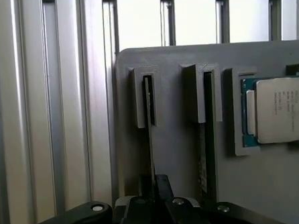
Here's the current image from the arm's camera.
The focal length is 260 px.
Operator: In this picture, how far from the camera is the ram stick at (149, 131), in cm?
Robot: around 15.5 cm
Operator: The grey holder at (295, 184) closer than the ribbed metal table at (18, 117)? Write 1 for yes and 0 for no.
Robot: 0
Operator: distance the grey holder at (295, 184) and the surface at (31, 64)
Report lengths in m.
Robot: around 0.205 m
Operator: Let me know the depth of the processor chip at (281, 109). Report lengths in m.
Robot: around 0.175 m
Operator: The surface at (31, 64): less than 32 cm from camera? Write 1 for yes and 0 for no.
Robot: 1
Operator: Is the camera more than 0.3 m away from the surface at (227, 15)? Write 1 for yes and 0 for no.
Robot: 0
